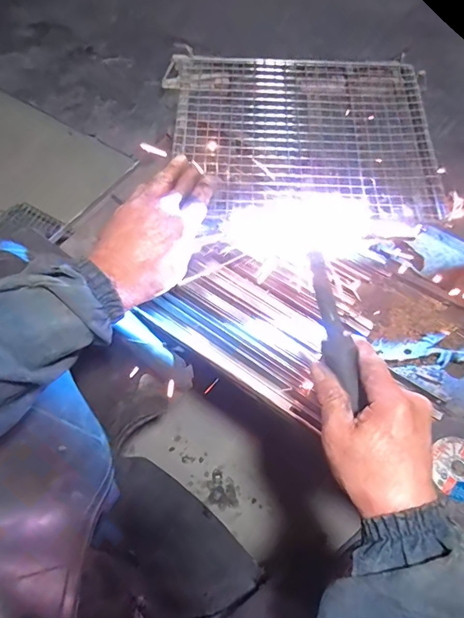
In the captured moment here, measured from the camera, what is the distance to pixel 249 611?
0.42m

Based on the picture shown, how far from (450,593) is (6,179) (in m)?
1.30

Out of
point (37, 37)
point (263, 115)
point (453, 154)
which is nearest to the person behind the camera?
point (263, 115)

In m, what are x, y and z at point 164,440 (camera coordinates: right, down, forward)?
(-0.132, 0.259, 0.824)

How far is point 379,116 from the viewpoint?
19.48 inches

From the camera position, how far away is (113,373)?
0.51 m

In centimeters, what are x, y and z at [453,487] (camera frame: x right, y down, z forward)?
(23.2, 18.7, 43.7)

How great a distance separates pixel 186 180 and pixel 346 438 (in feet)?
0.94

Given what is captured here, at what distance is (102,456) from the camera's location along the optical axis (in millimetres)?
485

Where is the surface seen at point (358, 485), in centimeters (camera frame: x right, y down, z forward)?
(9.0, 12.5, 29.6)

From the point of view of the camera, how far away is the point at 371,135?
48.0 cm

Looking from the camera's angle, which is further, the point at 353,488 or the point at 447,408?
the point at 447,408

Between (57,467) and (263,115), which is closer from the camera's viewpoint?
(57,467)

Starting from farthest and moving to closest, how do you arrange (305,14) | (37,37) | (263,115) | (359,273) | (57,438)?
(305,14) → (37,37) → (359,273) → (263,115) → (57,438)

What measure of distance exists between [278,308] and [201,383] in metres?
0.38

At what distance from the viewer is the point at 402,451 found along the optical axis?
0.953ft

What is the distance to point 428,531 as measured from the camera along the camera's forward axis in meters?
0.28

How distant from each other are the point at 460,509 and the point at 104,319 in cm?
40.1

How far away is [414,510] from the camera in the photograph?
0.28m

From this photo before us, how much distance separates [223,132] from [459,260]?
0.35 m

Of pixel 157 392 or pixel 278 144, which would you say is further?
pixel 157 392

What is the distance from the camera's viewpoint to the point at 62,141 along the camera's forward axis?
1.23m

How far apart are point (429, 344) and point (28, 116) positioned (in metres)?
1.35
